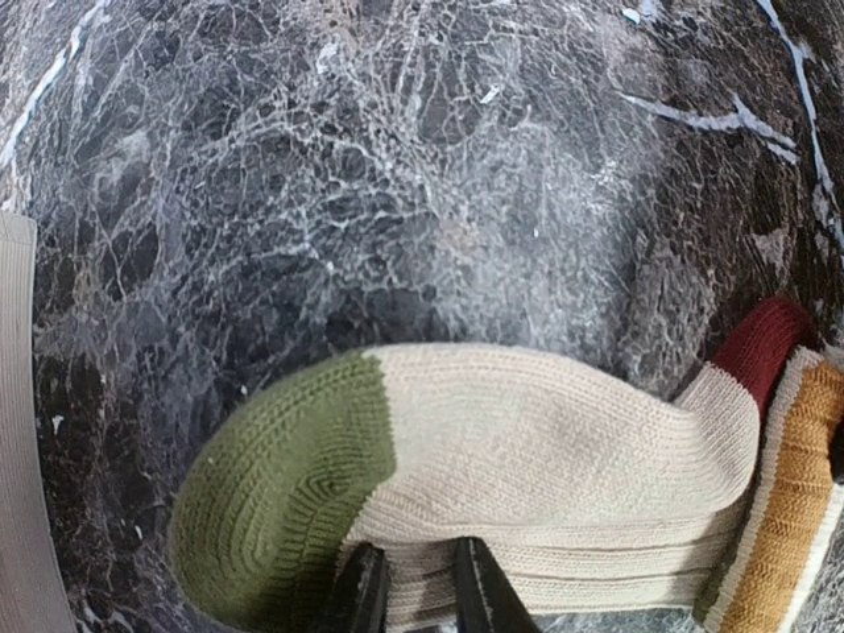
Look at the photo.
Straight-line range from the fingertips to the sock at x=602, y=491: 1.7 in.
